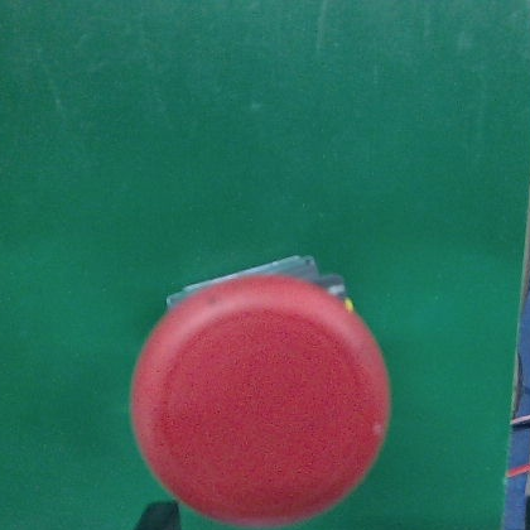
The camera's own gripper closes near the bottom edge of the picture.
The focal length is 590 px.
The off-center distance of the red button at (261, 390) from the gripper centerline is 2 centimeters to the left.
